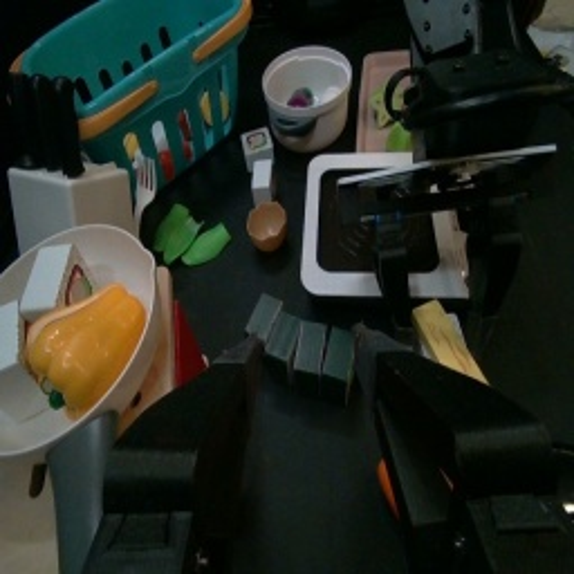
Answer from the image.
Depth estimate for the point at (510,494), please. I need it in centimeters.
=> 7
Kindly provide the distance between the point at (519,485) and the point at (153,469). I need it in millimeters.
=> 73
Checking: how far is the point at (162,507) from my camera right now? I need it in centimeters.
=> 7
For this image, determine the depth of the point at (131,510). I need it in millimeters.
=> 70
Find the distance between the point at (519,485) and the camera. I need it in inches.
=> 3
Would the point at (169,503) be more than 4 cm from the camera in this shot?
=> yes
